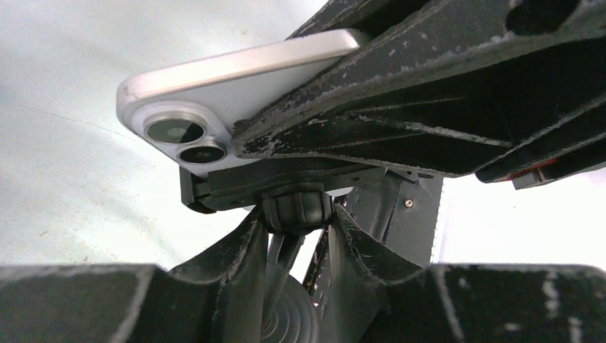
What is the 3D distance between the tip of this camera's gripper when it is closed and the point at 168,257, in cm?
20.9

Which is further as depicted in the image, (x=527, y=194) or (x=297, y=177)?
(x=527, y=194)

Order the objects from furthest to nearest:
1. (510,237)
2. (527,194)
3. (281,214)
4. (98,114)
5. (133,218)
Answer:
(527,194)
(510,237)
(98,114)
(133,218)
(281,214)

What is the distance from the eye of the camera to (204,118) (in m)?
0.079

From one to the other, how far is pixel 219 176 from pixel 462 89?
8.6 centimetres

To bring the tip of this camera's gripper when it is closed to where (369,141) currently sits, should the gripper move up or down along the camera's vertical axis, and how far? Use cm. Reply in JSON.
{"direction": "up", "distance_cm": 2.8}

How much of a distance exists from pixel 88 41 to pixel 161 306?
1.519 feet

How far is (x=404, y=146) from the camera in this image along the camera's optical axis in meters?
0.101

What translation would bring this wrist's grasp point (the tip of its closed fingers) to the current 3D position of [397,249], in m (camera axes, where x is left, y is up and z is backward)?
(-0.109, -0.072, -0.203)

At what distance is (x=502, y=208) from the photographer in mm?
415

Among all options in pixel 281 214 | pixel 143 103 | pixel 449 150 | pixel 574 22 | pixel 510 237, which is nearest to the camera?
pixel 574 22

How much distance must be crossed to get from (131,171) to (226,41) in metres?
0.223

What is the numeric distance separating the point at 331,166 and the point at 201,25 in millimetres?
409

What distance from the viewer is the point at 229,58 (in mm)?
70

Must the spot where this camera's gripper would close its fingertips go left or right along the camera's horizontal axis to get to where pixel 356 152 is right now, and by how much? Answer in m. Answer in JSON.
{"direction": "right", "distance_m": 0.019}

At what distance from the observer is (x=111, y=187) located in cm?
31.3

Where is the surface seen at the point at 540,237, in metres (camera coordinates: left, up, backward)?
(-0.317, -0.088, -0.409)

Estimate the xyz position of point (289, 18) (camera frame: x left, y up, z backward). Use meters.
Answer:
(0.024, 0.241, -0.481)

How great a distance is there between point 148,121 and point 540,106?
0.094 metres

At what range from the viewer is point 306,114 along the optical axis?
0.249 feet

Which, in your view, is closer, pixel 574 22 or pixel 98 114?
pixel 574 22

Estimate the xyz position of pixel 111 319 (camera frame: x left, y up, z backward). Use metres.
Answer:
(0.019, -0.015, -0.030)

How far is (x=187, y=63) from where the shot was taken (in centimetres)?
6.9

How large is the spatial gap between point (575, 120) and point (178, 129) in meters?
0.095

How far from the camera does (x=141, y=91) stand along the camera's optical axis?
6.8cm

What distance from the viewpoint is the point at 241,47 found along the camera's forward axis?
0.433m
